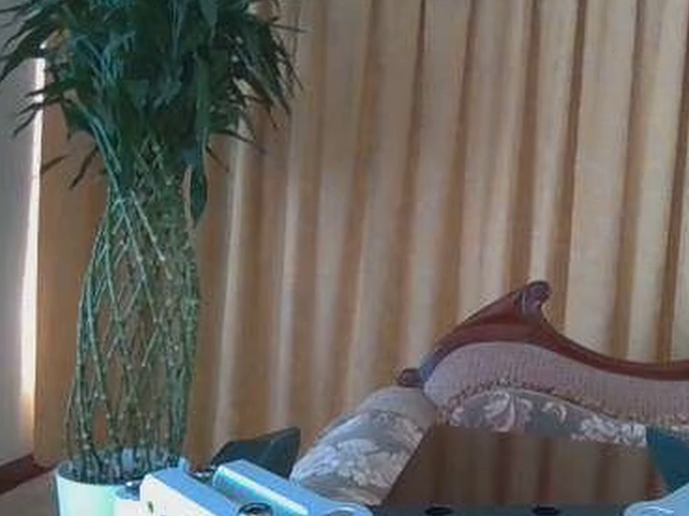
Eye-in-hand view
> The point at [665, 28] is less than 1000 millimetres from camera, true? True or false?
false
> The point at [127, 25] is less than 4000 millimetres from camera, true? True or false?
true
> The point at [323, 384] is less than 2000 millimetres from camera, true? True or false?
false
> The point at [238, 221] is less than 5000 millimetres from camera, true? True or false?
true
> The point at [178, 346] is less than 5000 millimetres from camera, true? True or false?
true
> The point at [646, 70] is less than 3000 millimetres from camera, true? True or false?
true
